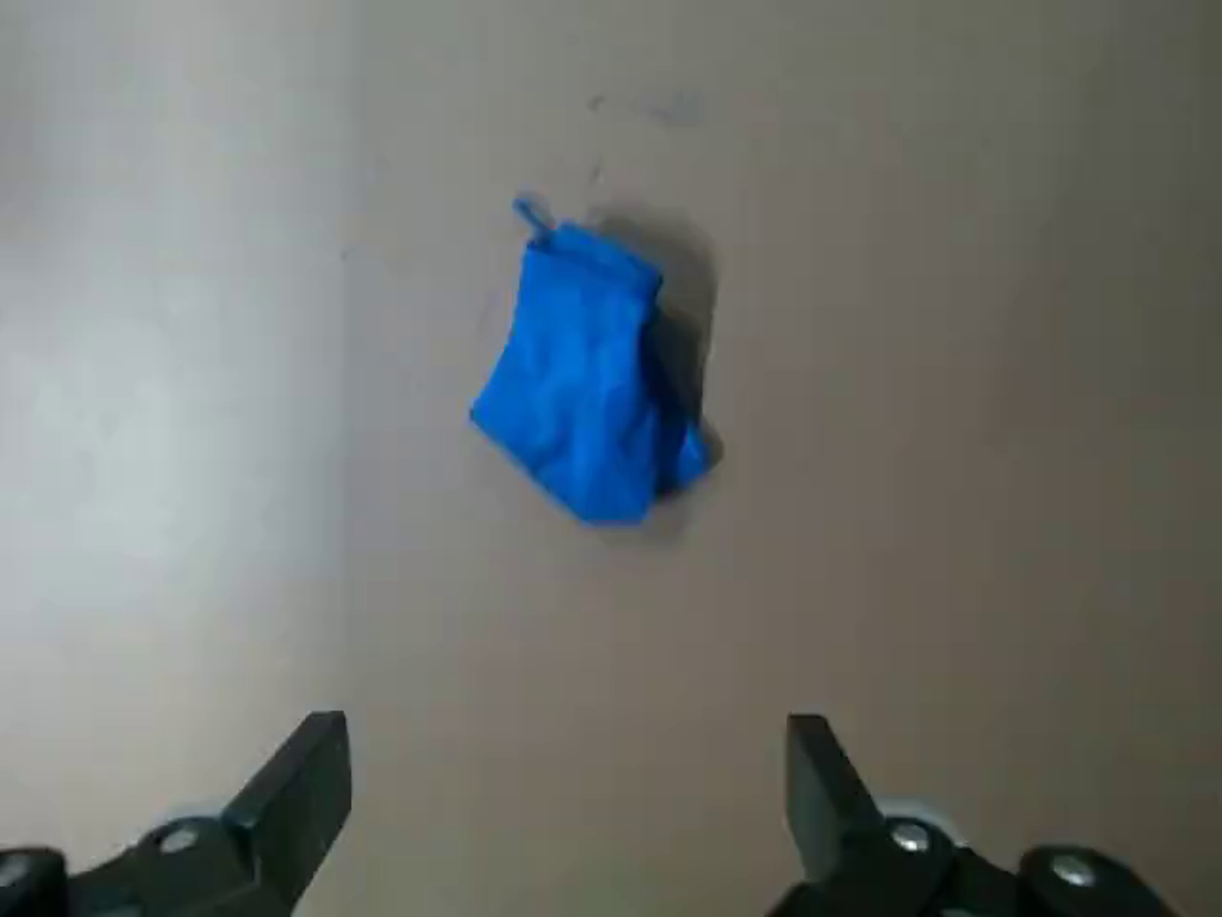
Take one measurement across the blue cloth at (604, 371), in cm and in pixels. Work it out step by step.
True size ≈ 14.9 cm
Opposite edges: (574, 513), (630, 255)
Apparent size = √((630 - 574)² + (513 - 255)²) = 264 px
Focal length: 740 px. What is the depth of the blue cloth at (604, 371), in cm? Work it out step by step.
Depth = focal length · true size / apparent size = 740 · 14.9 / 264 = 41.8 cm
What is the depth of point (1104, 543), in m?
0.464
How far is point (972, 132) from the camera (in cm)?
40.3
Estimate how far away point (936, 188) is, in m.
0.411
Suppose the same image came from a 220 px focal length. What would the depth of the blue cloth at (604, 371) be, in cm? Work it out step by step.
Depth = focal length · true size / apparent size = 220 · 14.9 / 264 = 12.4 cm
